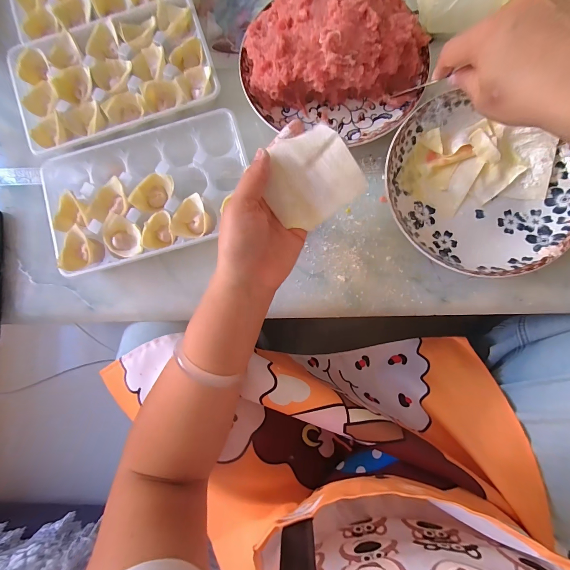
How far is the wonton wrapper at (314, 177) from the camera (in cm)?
24.8
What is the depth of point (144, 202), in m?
0.30
